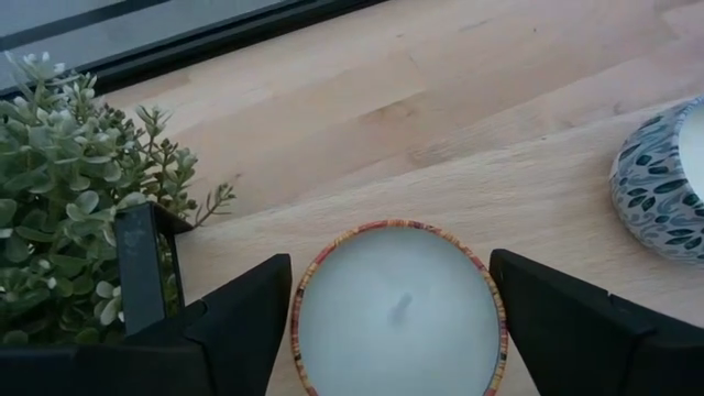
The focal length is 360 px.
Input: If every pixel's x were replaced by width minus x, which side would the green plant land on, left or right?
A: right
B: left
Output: A
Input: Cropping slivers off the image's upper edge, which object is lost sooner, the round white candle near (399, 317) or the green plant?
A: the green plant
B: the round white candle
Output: A
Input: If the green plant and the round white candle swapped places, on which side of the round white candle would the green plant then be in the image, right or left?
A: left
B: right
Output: B
